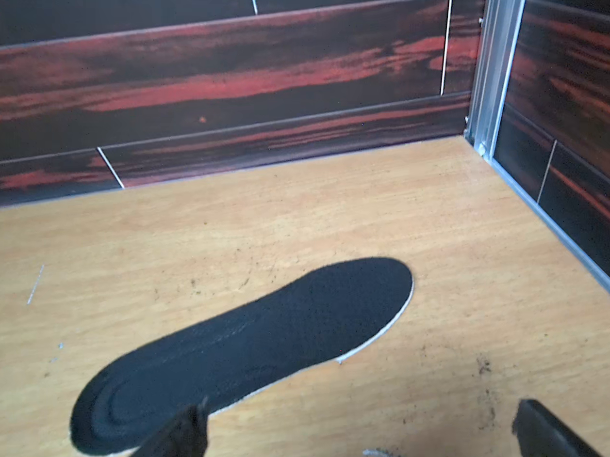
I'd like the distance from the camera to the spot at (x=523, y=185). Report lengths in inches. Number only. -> 15.4
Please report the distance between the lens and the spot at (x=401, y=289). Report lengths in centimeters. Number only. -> 24.5
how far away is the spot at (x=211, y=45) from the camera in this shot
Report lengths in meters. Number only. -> 0.392
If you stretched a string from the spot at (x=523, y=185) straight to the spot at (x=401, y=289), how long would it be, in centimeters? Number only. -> 27.4
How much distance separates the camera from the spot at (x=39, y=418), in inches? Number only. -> 9.2
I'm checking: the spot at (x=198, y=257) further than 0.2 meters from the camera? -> Yes.
